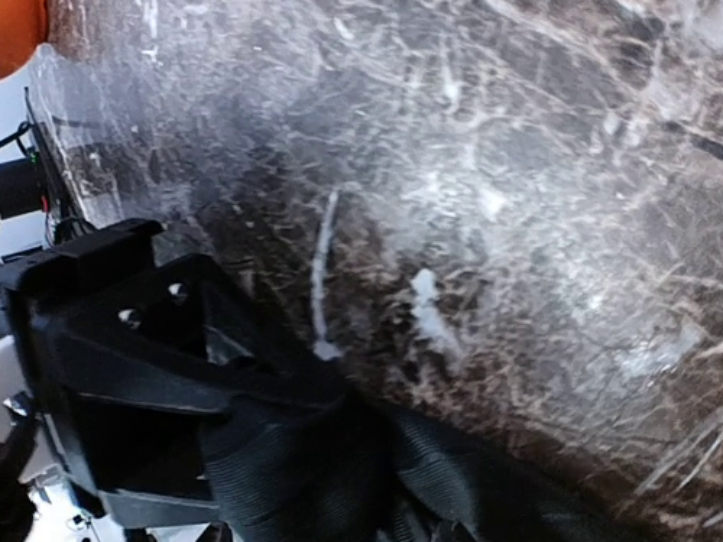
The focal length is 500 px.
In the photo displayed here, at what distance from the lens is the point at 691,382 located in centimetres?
6.3

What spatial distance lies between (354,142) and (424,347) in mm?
47

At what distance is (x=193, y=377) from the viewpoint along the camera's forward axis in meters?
0.114

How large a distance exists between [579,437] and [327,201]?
77 mm

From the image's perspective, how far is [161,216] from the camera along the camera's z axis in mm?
211

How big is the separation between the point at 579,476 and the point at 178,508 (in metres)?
0.114

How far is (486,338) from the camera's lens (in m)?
0.093

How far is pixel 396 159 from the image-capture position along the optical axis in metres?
0.098

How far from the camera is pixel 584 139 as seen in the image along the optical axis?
0.068m

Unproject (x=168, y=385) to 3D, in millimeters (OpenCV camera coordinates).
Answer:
(-48, 28, 114)

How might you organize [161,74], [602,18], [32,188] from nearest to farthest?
[602,18] < [161,74] < [32,188]

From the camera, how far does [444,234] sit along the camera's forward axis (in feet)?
0.308

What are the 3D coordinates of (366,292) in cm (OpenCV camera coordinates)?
(0.1, 0.5, 11.6)

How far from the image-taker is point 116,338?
117 millimetres

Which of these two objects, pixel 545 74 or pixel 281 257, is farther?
pixel 281 257

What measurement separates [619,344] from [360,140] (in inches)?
2.58

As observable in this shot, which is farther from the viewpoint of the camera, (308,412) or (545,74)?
(308,412)

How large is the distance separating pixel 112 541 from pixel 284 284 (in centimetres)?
100.2

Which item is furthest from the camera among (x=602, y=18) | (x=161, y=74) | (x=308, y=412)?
(x=161, y=74)

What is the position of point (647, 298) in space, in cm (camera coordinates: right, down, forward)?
(4.3, 0.4, 6.6)

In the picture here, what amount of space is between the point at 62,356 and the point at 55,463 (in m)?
0.066

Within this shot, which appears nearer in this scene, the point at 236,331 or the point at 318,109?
the point at 318,109

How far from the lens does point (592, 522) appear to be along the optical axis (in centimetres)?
7.9
